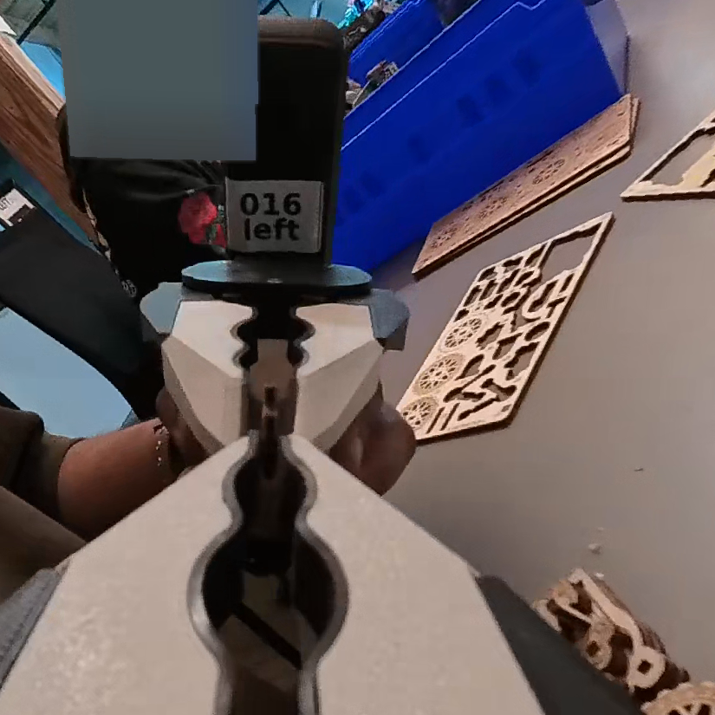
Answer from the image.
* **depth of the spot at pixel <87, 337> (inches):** 52.9
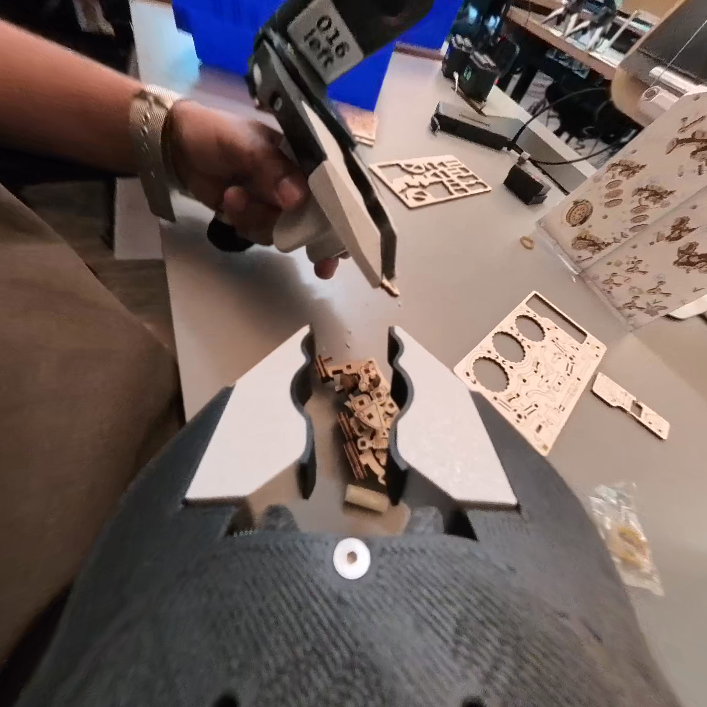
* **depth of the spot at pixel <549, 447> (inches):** 8.8
